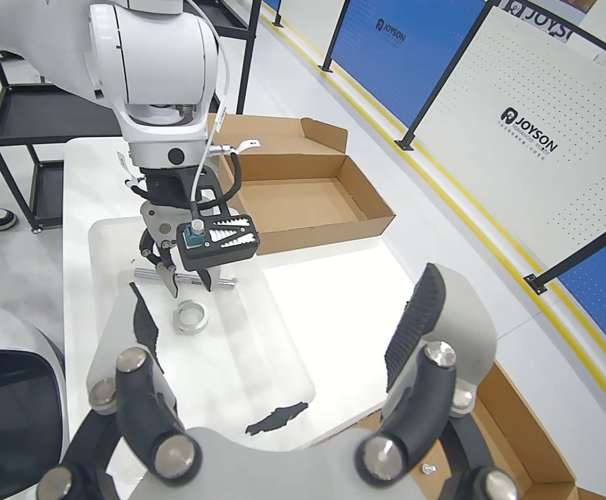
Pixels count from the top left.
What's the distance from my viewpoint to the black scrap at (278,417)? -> 28.0 cm
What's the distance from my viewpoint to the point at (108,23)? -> 19.7 cm
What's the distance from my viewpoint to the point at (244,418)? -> 33.5 cm
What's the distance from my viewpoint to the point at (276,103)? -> 232.3 cm
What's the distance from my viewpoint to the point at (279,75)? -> 269.7 cm
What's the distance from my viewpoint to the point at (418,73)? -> 239.8 cm
